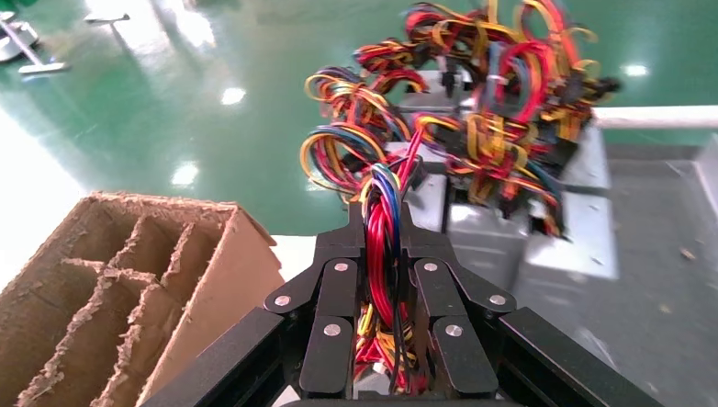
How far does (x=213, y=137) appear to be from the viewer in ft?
7.374

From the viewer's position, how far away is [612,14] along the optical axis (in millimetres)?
2194

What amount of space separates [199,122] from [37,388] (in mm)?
2155

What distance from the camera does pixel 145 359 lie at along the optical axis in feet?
1.490

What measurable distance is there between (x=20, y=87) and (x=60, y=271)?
3735mm

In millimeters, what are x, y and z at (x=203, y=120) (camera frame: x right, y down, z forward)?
(-928, -492, 2374)

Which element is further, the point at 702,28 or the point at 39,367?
the point at 702,28

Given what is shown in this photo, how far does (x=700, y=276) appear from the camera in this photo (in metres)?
0.456

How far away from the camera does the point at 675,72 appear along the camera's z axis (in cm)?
182.4

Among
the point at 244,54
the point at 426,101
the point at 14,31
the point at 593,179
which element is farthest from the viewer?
the point at 14,31

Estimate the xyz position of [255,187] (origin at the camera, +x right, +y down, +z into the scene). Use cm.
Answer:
(-49.8, -7.5, 192.5)

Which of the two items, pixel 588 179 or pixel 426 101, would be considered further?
pixel 426 101

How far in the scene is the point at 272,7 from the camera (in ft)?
10.617

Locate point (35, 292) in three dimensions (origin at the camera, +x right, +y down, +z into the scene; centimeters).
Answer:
(-41.6, 11.4, 50.1)

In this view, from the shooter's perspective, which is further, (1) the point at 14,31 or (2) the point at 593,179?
(1) the point at 14,31

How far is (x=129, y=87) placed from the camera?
2833 millimetres

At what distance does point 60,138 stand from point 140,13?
179.4cm

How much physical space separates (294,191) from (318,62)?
1.047 m

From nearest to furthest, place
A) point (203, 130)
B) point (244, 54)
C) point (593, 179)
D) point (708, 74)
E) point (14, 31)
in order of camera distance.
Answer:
point (593, 179)
point (708, 74)
point (203, 130)
point (244, 54)
point (14, 31)

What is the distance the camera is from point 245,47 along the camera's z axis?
2.863 metres

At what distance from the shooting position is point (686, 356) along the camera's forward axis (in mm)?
410

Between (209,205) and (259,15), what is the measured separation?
3.123m

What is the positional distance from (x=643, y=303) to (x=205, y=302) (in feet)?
1.615
